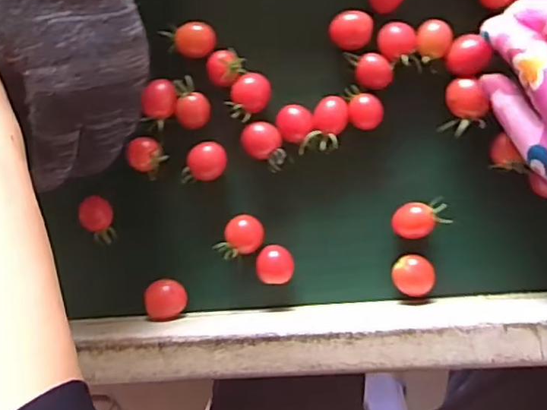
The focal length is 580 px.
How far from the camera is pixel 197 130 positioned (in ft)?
1.399

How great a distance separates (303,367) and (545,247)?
196 millimetres

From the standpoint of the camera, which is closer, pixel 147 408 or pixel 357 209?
pixel 357 209

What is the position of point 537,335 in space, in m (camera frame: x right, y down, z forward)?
(0.162, 0.081, 0.373)

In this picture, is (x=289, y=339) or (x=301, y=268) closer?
(x=289, y=339)

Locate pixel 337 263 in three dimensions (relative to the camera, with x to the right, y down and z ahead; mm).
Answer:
(47, 45, 445)

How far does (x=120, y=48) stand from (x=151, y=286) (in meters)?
0.176

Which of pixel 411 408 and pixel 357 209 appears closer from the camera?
pixel 357 209

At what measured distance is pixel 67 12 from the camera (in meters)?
0.309

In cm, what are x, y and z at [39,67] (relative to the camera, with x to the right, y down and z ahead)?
(-12.9, -7.5, 31.0)

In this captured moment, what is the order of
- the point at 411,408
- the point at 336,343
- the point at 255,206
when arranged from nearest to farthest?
the point at 336,343 → the point at 255,206 → the point at 411,408

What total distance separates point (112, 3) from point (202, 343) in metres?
0.223

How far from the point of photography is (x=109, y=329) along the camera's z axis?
0.410m

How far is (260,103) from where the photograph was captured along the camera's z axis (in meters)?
0.410

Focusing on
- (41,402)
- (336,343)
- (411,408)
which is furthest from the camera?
(411,408)

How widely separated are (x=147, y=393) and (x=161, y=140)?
2.269ft

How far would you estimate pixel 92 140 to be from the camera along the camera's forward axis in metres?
0.350

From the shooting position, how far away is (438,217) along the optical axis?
40.5 cm

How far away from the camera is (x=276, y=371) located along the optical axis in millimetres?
386

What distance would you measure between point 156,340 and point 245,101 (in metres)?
0.176

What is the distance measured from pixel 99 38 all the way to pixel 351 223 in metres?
0.227

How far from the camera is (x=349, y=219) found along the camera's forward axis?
44.5cm

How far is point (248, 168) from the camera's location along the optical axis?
1.429 feet
